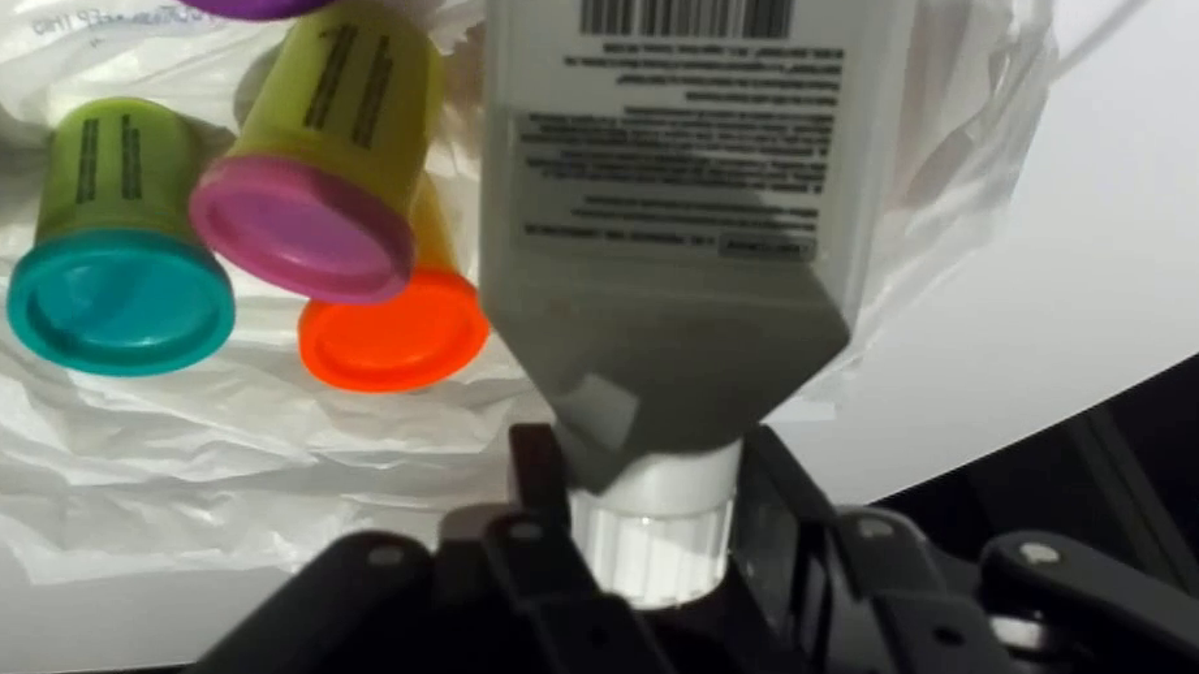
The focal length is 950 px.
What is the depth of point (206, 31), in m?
0.217
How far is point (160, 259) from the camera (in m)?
0.215
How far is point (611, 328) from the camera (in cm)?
13.7
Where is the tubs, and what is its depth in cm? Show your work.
Pixel: (123, 303)
Edges: (120, 99), (120, 376)
Size in the image = 376 − 99 = 277 px
True size ≈ 6.8 cm
Distance from the camera = focal length × true size / size in the image = 950 × 6.8 / 277 = 23.3 cm
